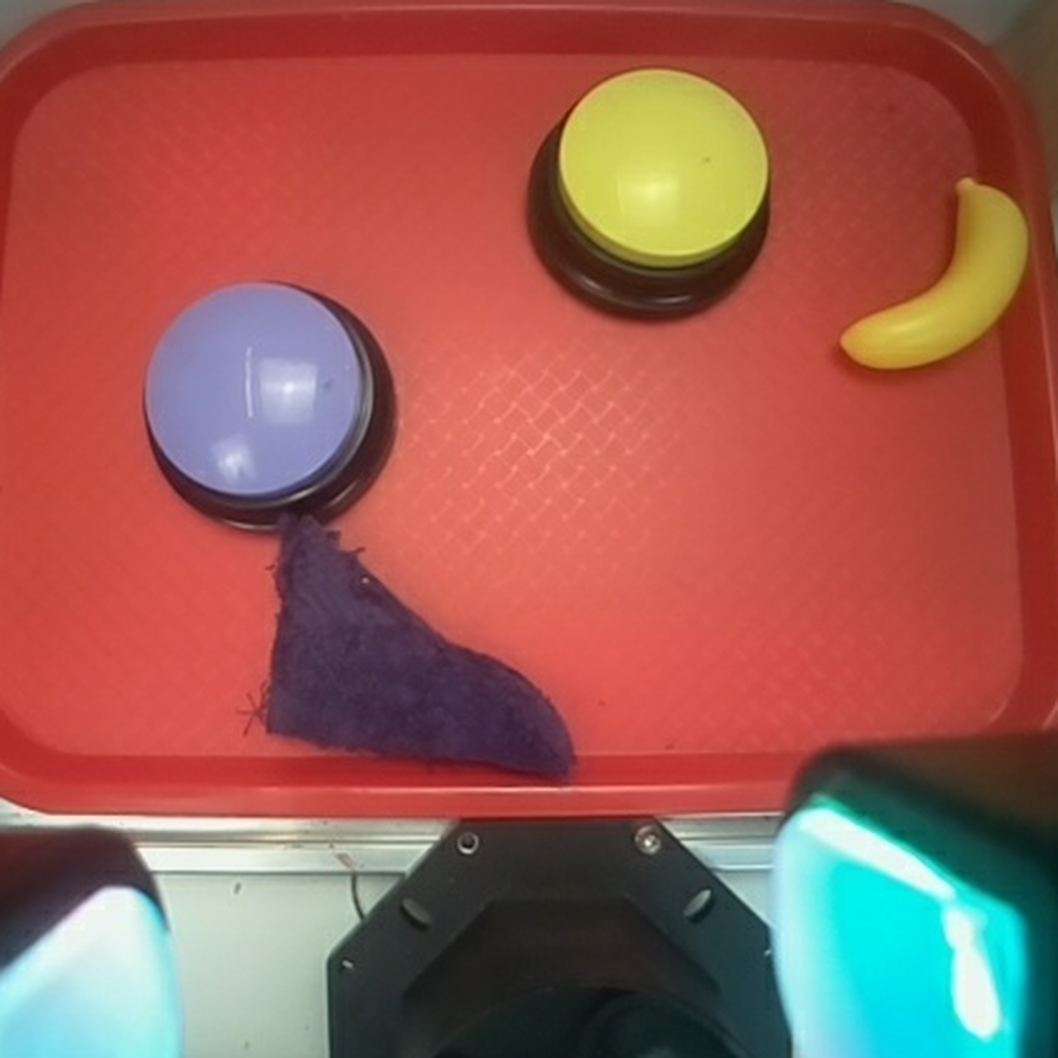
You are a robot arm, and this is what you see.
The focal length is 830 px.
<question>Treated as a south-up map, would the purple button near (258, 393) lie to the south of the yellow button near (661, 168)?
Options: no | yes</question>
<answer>no</answer>
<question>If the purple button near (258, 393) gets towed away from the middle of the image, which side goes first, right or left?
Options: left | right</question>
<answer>left</answer>
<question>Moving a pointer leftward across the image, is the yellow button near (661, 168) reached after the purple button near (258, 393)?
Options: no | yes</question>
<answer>no</answer>
